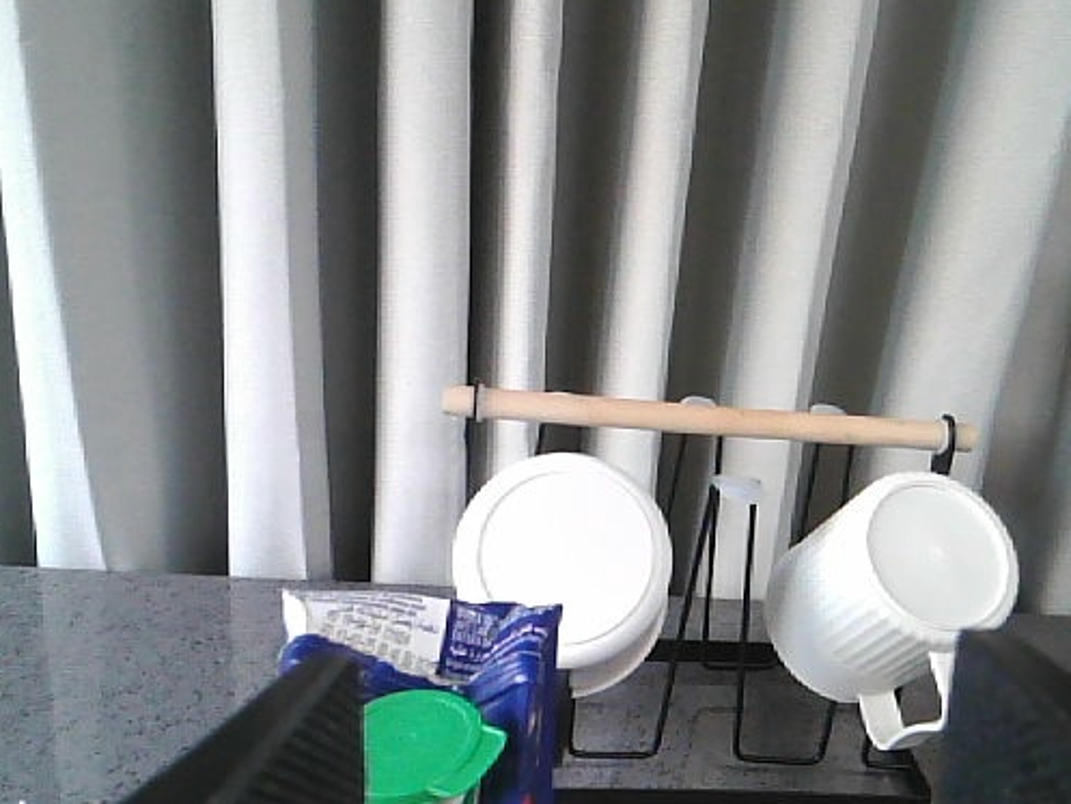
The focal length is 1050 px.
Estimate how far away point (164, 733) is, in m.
0.506
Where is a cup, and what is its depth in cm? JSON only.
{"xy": [912, 565], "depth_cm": 42.9}
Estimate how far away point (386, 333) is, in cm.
59.4
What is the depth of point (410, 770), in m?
0.205
